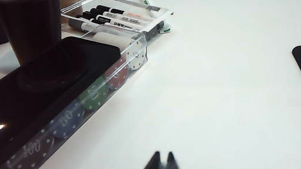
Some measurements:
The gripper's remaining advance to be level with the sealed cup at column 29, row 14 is 20.2 centimeters.
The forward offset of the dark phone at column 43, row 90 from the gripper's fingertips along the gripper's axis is 13.0 centimeters.
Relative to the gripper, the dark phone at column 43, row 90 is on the left.
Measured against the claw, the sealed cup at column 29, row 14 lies left.
